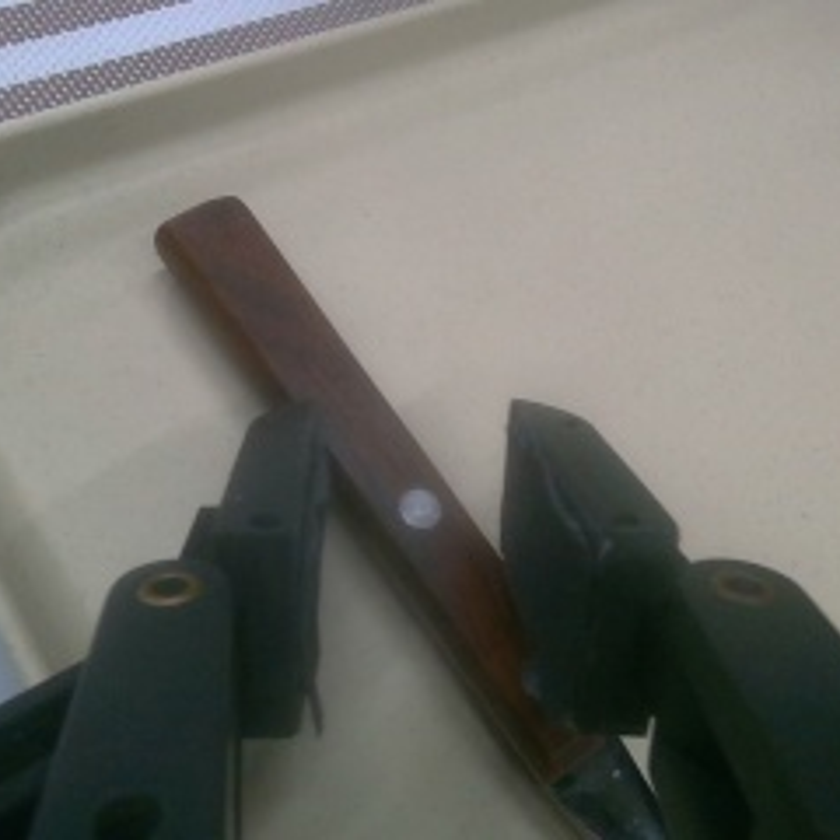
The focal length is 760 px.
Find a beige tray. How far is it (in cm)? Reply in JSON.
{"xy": [691, 218], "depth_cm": 15.8}
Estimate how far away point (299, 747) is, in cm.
9.6
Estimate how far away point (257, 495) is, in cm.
7.5
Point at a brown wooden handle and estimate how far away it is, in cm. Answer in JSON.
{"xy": [218, 253], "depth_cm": 11.9}
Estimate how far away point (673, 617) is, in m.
0.068
